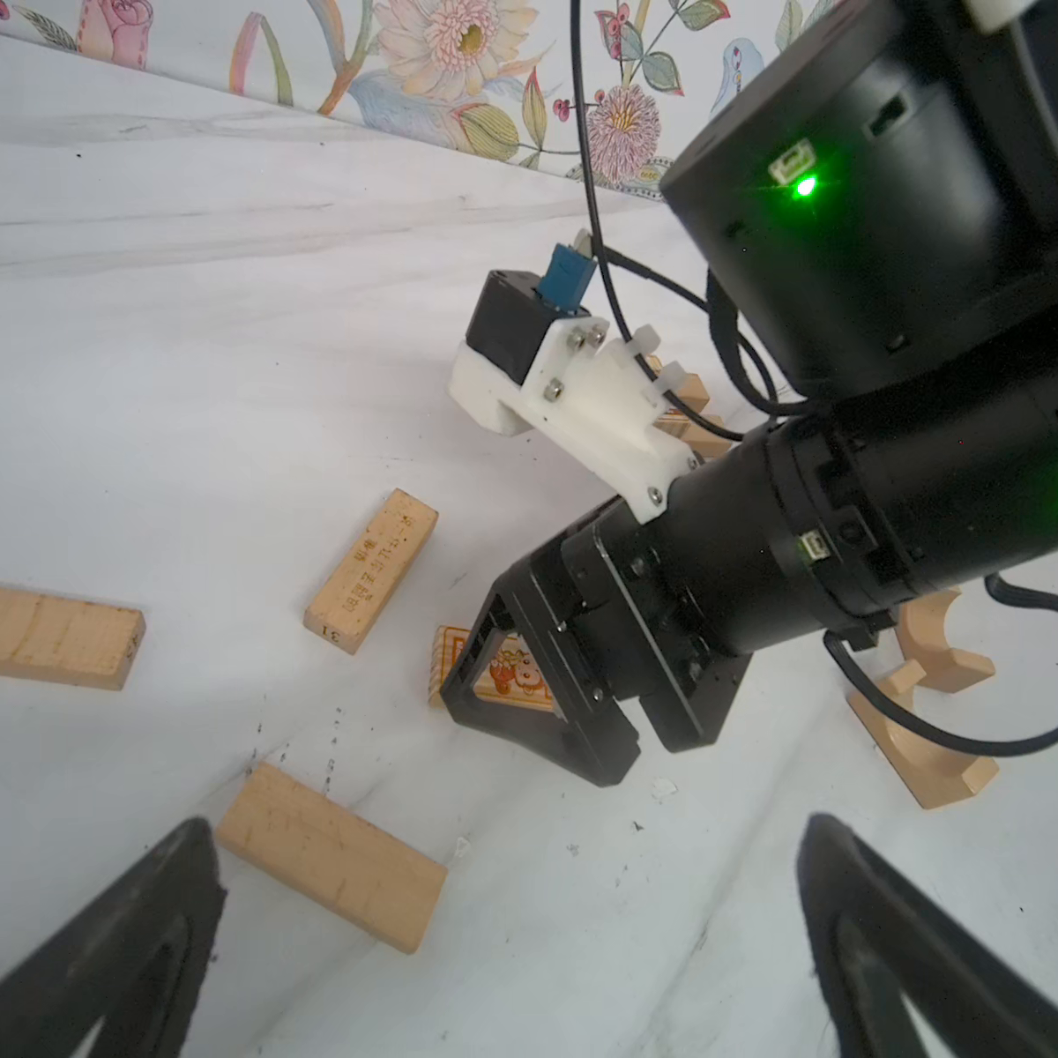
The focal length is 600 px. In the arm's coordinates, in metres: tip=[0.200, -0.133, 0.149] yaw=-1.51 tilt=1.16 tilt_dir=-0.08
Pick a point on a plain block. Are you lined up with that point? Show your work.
Plain block: at (332, 856)
Spot straight below the gripper: (376, 940)
Gap right in the image ≈ -0.018 m
Gap up in the image ≈ 0.021 m
Image right, in the arm's axes = (cos(yaw), sin(yaw)) = (cos(-1.51), sin(-1.51)) = (0.061, -0.998)
Image up, in the arm's axes = (-sin(yaw), cos(yaw)) = (0.998, 0.061)
Move = gap right × image right + gap up × image up = -0.018 × (0.061, -0.998) + 0.021 × (0.998, 0.061) = (0.020, 0.019) m
Target = tip + move = (0.200, -0.133) + (0.020, 0.019) = (0.220, -0.114) m
Distance to move = √(0.020² + 0.019²) = 0.028 m
Lined up (within 0.02 m)? 0.028 ≥ 0.02, so no
